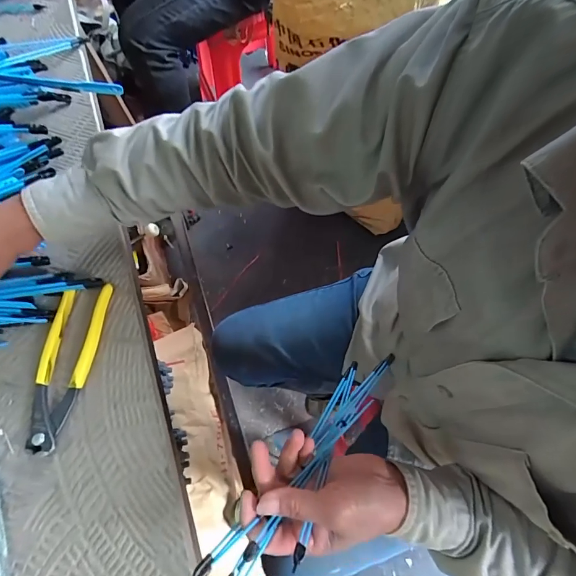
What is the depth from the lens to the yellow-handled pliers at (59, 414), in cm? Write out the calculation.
Opposite edges: (103, 285), (47, 455)
Real span across the line of sight: about 17.8 cm
Span in the image = sqrt((103 - 47)^2 + (455 - 285)^2) = 179 px
Focal length: about 370 px
Distance from the camera = focal length * real span / span in the image = 370 * 17.8 / 179 = 36.8 cm
